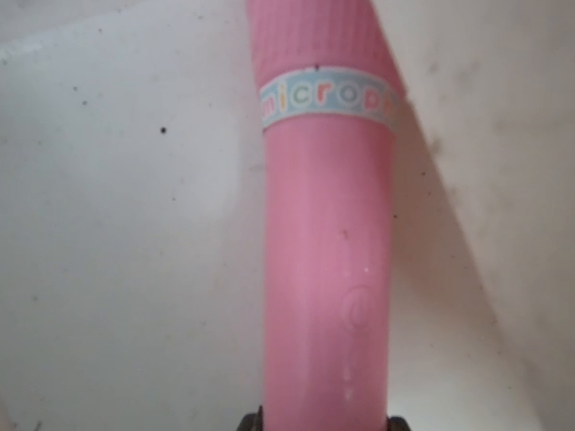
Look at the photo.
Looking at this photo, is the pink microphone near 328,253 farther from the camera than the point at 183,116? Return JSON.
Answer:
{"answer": false}
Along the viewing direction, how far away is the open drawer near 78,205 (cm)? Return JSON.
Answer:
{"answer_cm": 11.3}
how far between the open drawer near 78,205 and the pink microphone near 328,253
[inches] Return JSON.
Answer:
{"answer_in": 3.4}
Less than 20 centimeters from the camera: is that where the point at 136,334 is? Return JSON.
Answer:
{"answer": true}
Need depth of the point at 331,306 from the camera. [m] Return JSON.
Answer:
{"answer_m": 0.071}
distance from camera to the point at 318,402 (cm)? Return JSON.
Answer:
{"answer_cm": 7.0}
